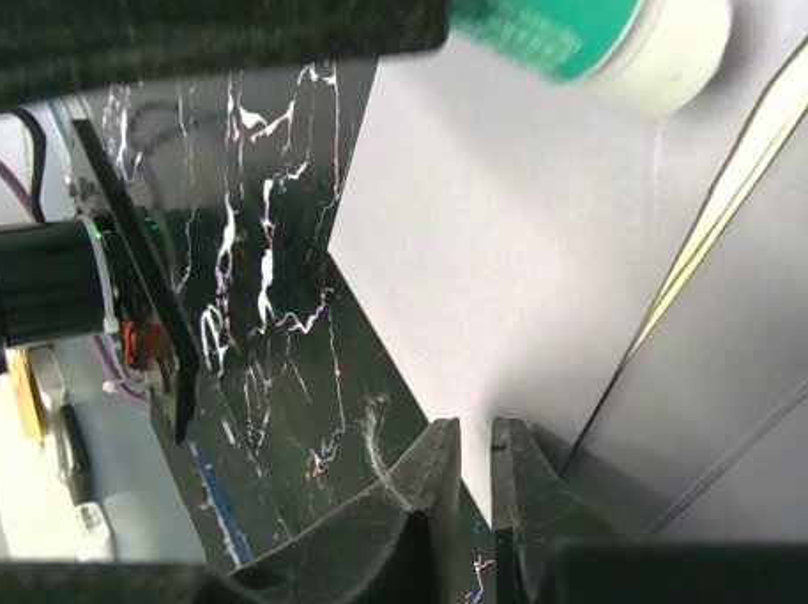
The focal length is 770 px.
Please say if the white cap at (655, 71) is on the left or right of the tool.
Right
